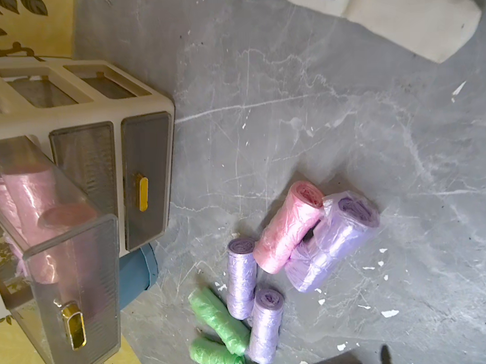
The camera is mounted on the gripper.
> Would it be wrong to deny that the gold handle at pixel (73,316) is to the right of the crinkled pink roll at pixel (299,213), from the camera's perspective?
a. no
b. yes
a
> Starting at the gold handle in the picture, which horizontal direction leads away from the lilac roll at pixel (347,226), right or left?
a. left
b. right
a
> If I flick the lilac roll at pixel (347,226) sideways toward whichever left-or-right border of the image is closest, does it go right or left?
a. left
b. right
b
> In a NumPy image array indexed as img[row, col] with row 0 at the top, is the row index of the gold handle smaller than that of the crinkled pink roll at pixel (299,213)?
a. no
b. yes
a
